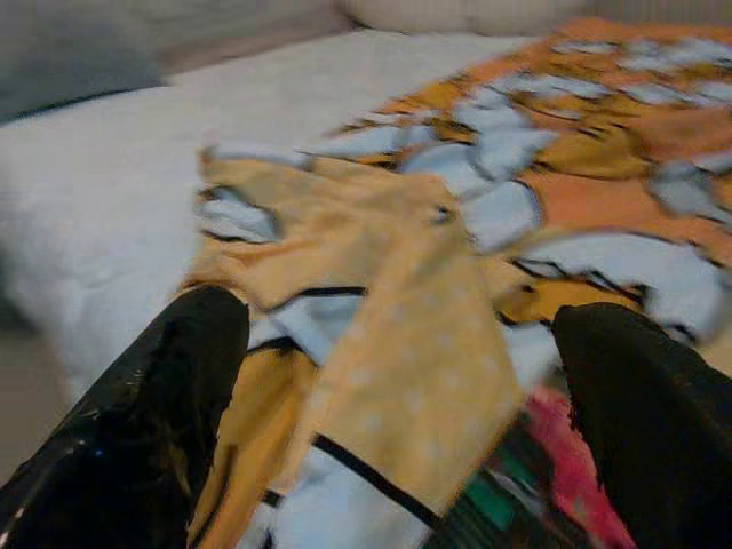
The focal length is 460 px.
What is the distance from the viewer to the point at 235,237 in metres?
0.409

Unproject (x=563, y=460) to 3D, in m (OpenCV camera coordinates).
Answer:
(0.097, 0.090, 0.224)

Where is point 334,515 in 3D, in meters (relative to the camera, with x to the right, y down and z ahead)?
(-0.012, 0.105, 0.202)

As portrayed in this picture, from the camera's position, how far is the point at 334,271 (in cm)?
30.0

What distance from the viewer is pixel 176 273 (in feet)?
1.398

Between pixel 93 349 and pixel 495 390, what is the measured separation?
1.171 ft

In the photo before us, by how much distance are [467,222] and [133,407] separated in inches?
14.88

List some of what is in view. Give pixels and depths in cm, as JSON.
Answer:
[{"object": "red-and-green flat packet", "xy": [538, 492], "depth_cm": 21.3}]

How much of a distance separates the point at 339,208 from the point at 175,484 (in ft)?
1.065

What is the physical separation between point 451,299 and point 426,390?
67 millimetres

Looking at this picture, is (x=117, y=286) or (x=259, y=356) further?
(x=117, y=286)

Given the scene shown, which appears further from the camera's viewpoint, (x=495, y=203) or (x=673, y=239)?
(x=495, y=203)

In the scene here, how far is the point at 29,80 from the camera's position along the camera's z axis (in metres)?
0.953

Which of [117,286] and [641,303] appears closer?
[641,303]

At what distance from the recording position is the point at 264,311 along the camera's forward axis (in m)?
0.286

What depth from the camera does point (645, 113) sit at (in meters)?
0.580

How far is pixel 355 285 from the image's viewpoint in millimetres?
294

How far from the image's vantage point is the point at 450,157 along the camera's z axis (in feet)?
1.631
